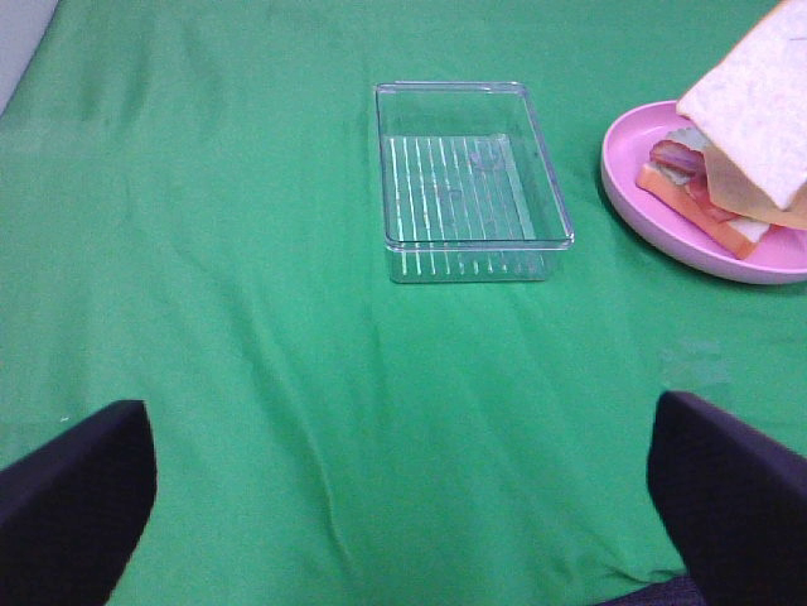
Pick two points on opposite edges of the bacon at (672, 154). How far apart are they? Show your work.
Real size ≈ 4.3 cm
Edge pixels: (653, 148), (704, 165)
Size in pixels = √((704 - 653)² + (165 - 148)²) = 54 px
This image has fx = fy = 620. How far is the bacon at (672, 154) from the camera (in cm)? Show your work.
Distance = focal length · real size / size in pixels = 620 · 4.3 / 54 = 49.4 cm
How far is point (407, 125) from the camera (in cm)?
57.1
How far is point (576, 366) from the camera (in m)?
0.42
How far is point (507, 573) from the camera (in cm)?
33.8
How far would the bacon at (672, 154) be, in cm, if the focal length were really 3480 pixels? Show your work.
Distance = focal length · real size / size in pixels = 3480 · 4.3 / 54 = 277.1 cm
